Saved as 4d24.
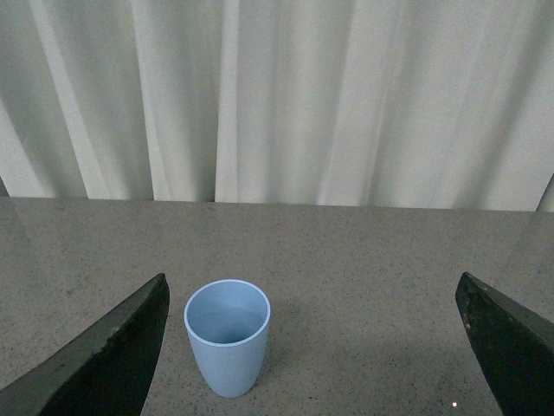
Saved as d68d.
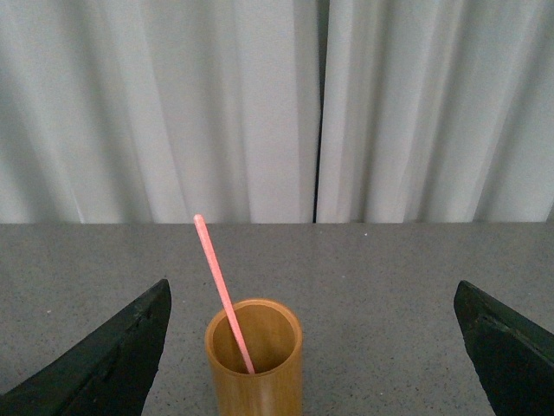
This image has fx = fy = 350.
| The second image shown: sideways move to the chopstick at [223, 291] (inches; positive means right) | -2.2 |
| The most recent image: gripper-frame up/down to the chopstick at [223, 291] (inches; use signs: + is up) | -5.5 |
